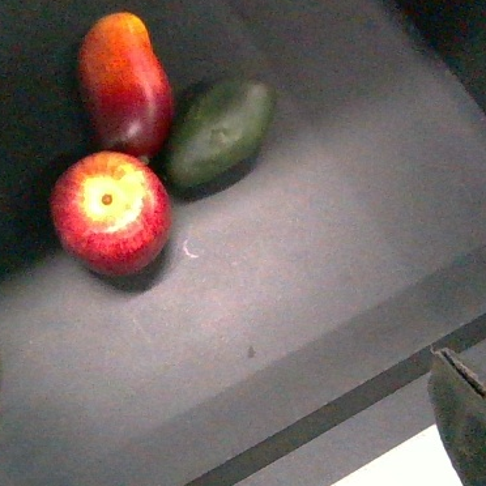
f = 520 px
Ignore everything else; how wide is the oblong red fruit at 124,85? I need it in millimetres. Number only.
60

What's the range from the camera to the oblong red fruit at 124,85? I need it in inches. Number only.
13.6

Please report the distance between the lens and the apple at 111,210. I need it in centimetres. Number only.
30.3

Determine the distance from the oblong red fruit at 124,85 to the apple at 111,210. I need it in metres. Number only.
0.097

